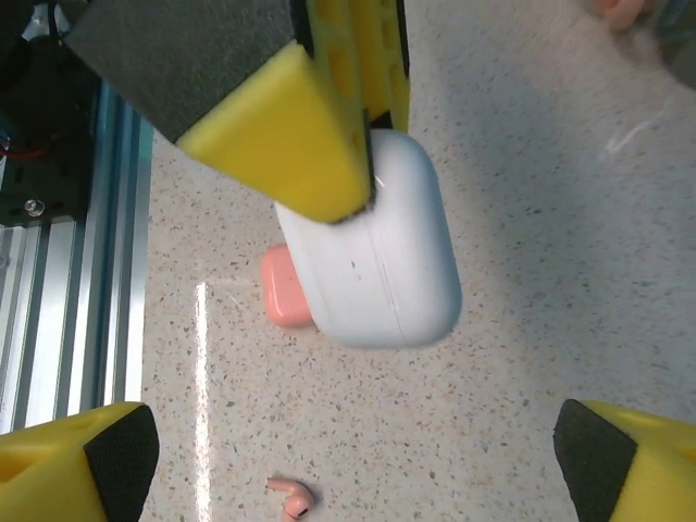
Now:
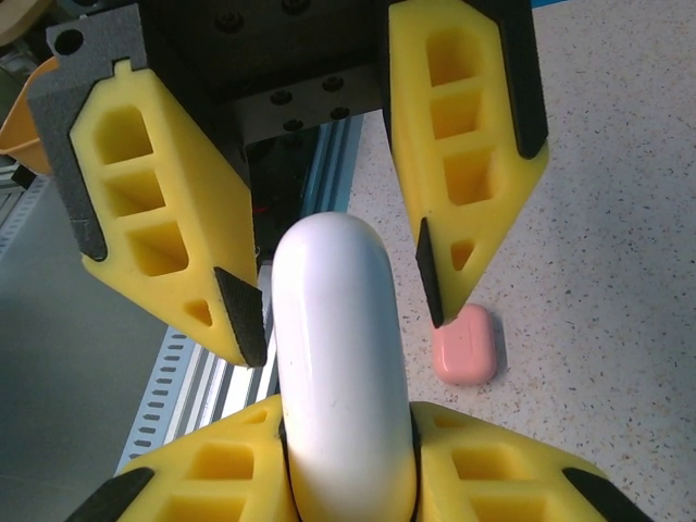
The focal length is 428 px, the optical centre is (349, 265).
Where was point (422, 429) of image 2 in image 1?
on the gripper
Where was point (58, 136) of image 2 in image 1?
moved
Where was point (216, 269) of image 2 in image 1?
moved
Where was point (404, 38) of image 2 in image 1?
out of view
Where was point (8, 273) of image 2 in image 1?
out of view
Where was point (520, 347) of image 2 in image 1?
hidden
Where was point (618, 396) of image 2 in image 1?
hidden
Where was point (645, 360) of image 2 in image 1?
[462, 273]
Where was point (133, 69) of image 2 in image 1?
out of view
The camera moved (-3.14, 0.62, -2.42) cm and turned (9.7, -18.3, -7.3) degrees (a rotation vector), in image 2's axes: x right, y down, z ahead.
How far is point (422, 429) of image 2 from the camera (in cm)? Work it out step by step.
In image 1: it moves with the camera, so can't triangulate
Estimated depth: about 7.5 cm
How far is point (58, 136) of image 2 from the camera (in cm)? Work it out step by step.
In image 1: it moved, so can't triangulate
Estimated depth: about 8.3 cm
